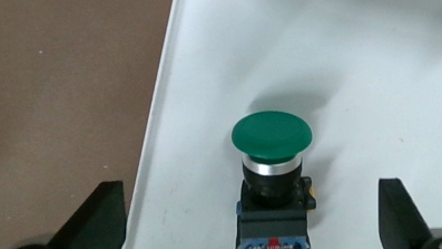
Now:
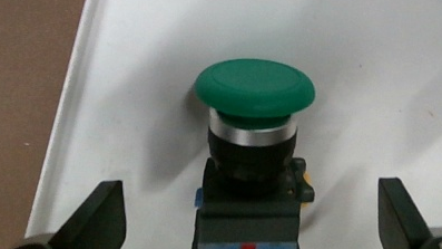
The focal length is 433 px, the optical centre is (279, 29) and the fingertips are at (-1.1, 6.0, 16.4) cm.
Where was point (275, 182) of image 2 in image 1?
[289, 196]
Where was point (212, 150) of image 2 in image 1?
[245, 176]
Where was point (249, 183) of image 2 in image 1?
[271, 198]
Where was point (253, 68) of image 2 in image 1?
[269, 122]
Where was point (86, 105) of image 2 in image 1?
[158, 147]
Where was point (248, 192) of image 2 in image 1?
[271, 204]
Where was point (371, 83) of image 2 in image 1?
[355, 121]
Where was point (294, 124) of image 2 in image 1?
[299, 158]
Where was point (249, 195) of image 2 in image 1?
[272, 206]
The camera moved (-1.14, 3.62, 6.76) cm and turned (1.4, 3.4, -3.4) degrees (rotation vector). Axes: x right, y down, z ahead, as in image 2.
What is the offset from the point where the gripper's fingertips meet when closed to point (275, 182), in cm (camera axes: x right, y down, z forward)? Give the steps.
Match in image 1: (289, 196)
Lens distortion: small
With the camera's turn undone = (289, 196) rotated by (-1.4, -3.4, 3.4) degrees = (253, 208)
Disparity in y = 208 - 182 = 26 px
Pixels from centre = 208 - 29 = 179 px
Depth = (focal length * move down - pixels from centre * move ahead) / disparity = (433 * 3.62 - 179 * 6.76) / 26 = (1567.46 - 1210.04) / 26 = 357.42 / 26 = 13.7 cm
Right of the camera = (x - centre x) * depth / focal length = (275 - 279) * 13.7 / 433 = -0.1 cm
Down from the camera = (y - centre y) * depth / focal length = (182 - 29) * 13.7 / 433 = 4.8 cm
From the fingertips = (right, down, depth) - fingertips = (-0.1, 4.8, 13.7) - (-1.1, 6.0, 16.4) = (1.0, -1.2, -2.7) cm
Between the fingers? maybe
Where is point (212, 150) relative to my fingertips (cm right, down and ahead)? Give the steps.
Match in image 1: (245, 176)
Lens distortion: small
With the camera's turn undone = (245, 176) rotated by (-1.4, -3.4, 3.4) degrees = (209, 186)
Disparity in y = 186 - 150 = 36 px
Pixels from centre = 186 - 29 = 157 px
Depth = (focal length * move down - pixels from centre * move ahead) / disparity = (433 * 3.62 - 157 * 6.76) / 36 = (1567.46 - 1061.32) / 36 = 506.14 / 36 = 14.1 cm
Right of the camera = (x - centre x) * depth / focal length = (212 - 279) * 14.1 / 433 = -2.2 cm
Down from the camera = (y - centre y) * depth / focal length = (150 - 29) * 14.1 / 433 = 3.9 cm
From the fingertips = (right, down, depth) - fingertips = (-2.2, 3.9, 14.1) - (-1.1, 6.0, 16.4) = (-1.1, -2.1, -2.3) cm
Between the fingers? no
